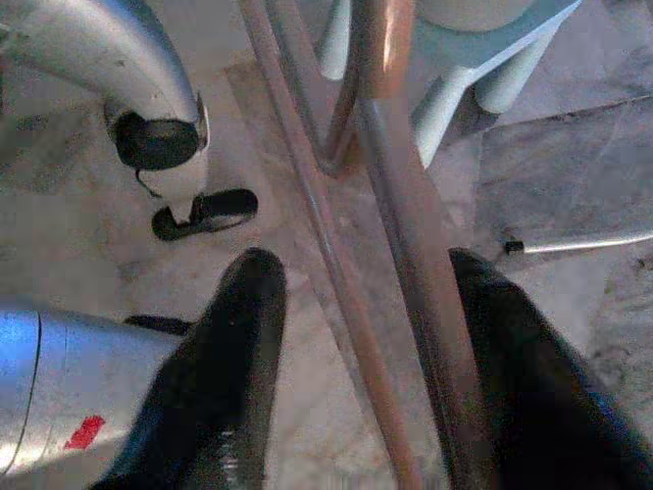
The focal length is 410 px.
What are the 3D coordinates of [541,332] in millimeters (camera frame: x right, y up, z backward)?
(33, -14, -63)

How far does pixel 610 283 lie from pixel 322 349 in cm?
56.0

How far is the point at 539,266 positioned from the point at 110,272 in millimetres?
773

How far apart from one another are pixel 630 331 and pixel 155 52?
0.88 metres

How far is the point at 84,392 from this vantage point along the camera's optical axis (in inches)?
9.50

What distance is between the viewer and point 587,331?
750 millimetres

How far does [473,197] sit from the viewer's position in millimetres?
800

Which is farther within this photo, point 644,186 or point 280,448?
point 644,186

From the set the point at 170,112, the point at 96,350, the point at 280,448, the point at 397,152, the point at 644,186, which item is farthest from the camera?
the point at 644,186

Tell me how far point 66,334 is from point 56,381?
27 millimetres

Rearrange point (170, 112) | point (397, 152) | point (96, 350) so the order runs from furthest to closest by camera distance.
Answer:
point (170, 112) > point (96, 350) > point (397, 152)

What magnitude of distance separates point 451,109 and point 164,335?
1.739 feet

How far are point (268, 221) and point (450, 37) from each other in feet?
1.34

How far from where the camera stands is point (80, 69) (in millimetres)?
292

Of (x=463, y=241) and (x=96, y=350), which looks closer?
(x=96, y=350)

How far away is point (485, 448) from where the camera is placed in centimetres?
6.3

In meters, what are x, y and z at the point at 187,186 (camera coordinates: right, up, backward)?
(-0.173, 0.069, -0.513)

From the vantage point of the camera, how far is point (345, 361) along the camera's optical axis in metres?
0.70

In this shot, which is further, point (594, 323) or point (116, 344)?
point (594, 323)

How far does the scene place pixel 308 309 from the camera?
0.71 meters

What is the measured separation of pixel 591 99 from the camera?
885 mm

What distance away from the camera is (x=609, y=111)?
88.3 cm

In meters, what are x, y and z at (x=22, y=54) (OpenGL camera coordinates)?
(-0.197, 0.121, -0.267)
